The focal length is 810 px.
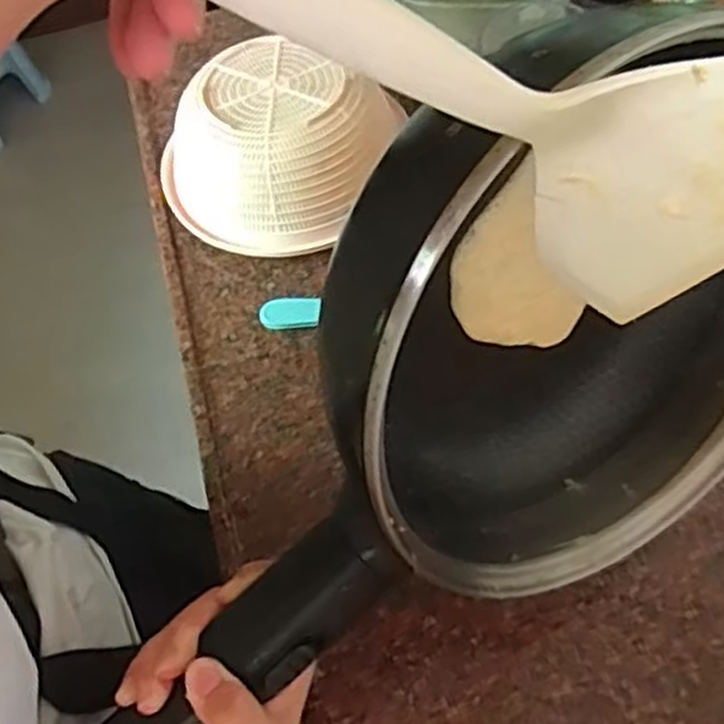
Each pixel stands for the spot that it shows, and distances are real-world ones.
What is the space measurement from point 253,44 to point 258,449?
1.062 feet

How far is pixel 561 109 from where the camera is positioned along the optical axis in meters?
0.22

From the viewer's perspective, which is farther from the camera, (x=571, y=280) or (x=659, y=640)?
(x=659, y=640)

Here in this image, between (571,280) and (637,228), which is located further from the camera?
(571,280)

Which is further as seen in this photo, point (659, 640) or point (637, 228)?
point (659, 640)

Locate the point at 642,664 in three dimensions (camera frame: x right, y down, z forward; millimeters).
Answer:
(169, 181, 494)

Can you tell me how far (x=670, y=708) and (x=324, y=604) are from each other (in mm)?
257

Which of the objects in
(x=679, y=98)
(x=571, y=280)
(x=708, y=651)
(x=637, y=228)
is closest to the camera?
(x=679, y=98)

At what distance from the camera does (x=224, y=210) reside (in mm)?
623

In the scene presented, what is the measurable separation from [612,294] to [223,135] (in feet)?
1.26

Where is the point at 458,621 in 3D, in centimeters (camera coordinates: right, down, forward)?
(6.0, 16.1, 51.4)

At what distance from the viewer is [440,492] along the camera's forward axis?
1.389ft

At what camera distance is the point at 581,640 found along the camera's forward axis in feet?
1.65

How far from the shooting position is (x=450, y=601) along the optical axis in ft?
1.71

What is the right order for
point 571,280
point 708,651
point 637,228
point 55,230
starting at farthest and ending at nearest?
1. point 55,230
2. point 708,651
3. point 571,280
4. point 637,228

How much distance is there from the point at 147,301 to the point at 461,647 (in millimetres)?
1411

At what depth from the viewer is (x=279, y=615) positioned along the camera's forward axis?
35.4 cm

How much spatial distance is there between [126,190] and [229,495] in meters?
1.30

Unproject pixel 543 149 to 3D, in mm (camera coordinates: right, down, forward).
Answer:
(56, -65, 244)

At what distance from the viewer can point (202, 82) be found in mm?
616

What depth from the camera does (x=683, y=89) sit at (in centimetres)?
22.7

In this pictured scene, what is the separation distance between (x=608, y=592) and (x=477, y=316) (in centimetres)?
22.3

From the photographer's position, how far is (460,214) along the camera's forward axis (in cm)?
26.1
